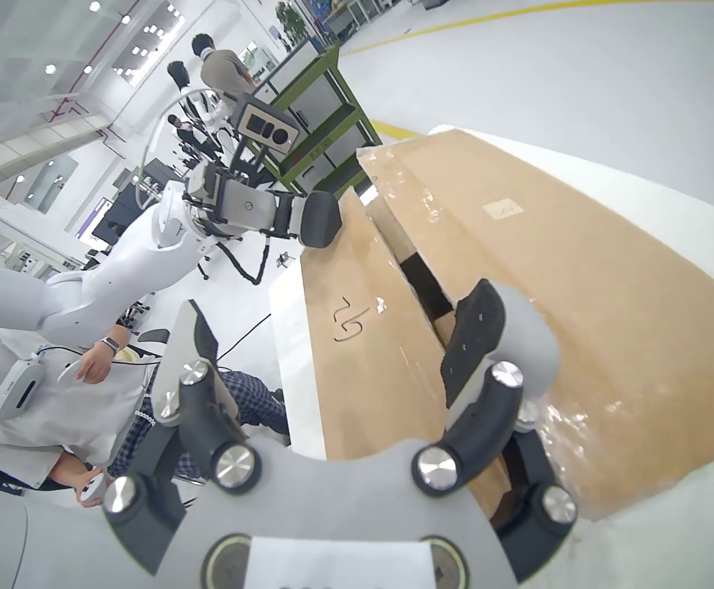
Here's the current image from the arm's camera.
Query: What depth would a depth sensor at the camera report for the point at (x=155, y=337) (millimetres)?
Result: 1007 mm
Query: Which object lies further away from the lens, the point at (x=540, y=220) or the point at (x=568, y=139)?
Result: The point at (x=568, y=139)
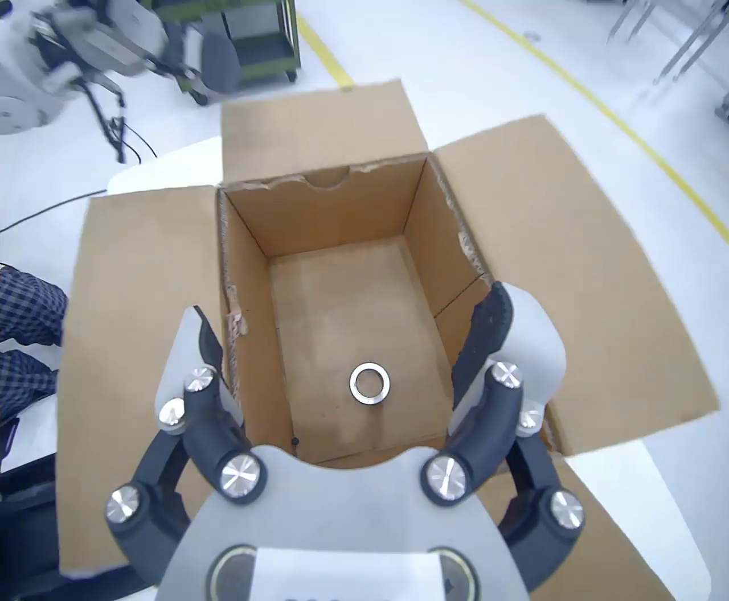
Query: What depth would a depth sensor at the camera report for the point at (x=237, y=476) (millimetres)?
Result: 64 mm
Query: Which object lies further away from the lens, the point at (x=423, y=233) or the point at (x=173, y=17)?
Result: The point at (x=173, y=17)
